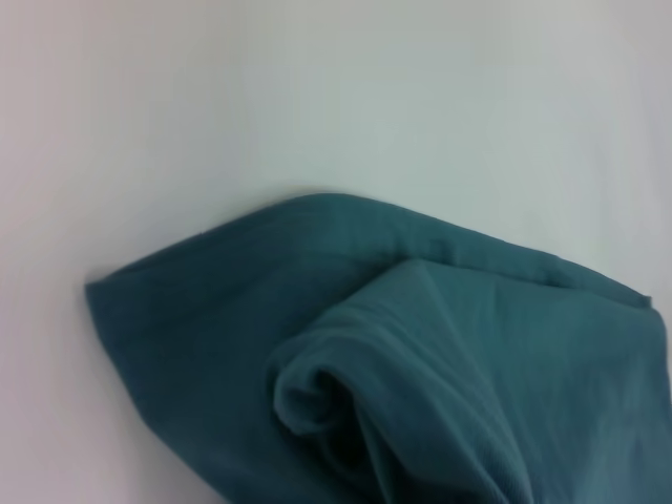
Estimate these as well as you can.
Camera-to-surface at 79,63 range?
About 216 mm

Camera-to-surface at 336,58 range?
About 315 mm

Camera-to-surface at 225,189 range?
About 252 mm

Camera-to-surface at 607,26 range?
About 626 mm

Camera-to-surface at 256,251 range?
About 260 mm

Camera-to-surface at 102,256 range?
About 212 mm

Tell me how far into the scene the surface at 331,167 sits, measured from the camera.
About 298 mm

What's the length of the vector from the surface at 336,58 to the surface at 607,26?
About 429 mm

